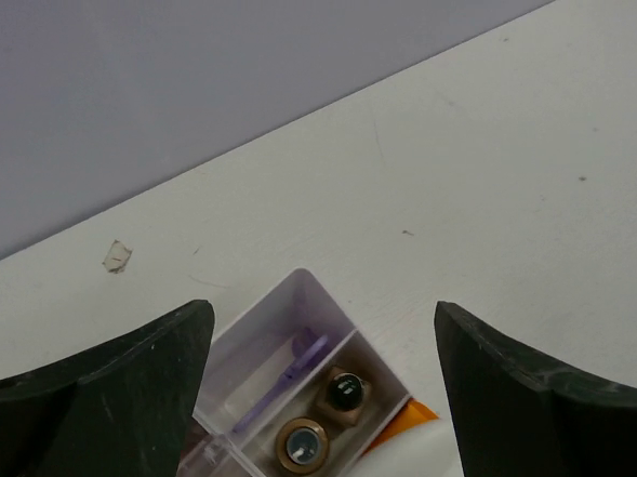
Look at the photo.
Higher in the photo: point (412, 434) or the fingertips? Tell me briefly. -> In the photo, the fingertips appear higher than point (412, 434).
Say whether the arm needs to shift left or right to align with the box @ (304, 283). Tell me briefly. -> To bring the tool in line with the box @ (304, 283), nudge it left.
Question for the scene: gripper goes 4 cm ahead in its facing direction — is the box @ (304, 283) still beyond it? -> Yes
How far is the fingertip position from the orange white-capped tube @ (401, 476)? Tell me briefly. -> Distance from the claw tips to the orange white-capped tube @ (401, 476) is estimated at 13.1 cm.
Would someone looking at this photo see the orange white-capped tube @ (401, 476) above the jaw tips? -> No.
